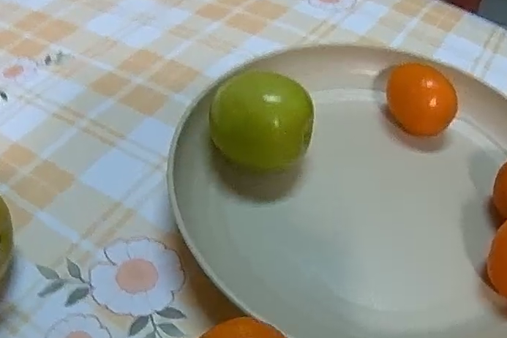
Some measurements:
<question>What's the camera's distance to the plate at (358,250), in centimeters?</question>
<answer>Estimated at 22.9 centimeters.</answer>
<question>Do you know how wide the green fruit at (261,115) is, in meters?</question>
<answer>Something like 0.045 meters.</answer>
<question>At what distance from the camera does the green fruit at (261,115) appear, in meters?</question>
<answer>It's roughly 0.223 meters from the lens.</answer>
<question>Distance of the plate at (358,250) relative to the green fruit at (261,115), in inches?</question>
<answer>Somewhere around 2.8 inches.</answer>
